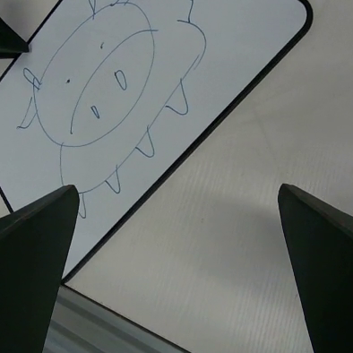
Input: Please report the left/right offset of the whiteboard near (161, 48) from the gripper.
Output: Approximately 2.0 cm left.
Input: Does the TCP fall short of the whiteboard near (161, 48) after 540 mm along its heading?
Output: No.
